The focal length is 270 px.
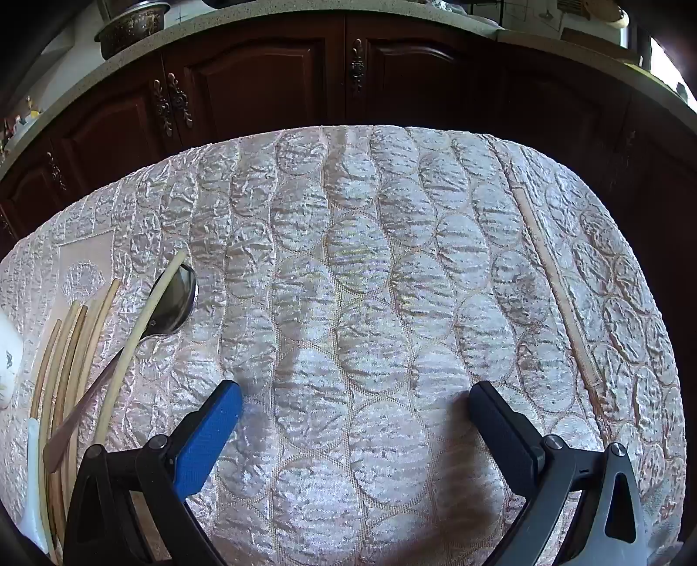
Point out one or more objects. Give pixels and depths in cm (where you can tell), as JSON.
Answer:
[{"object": "quilted cream tablecloth", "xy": [357, 269], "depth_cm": 13.3}, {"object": "holder", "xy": [9, 353]}, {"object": "chopsticks", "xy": [70, 362]}]

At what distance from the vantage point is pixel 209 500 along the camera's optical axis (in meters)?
0.07

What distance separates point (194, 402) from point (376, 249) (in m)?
0.12

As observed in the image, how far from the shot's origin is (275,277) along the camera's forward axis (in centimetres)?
13.3

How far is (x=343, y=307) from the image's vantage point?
12.5 cm

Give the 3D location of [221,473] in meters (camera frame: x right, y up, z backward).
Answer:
(-0.051, -0.064, -0.083)

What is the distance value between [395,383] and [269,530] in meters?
0.08

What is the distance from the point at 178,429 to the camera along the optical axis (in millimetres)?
68

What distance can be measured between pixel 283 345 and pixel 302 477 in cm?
5.7

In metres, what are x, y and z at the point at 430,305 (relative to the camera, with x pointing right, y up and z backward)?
(0.038, 0.002, -0.124)

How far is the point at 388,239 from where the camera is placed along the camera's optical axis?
0.14 m

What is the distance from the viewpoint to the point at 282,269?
134 mm

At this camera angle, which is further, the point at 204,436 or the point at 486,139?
the point at 486,139

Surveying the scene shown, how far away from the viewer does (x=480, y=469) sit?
82mm

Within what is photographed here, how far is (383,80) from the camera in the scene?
448 millimetres

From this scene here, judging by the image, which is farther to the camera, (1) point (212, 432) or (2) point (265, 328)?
(2) point (265, 328)

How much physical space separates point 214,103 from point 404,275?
23.86 inches
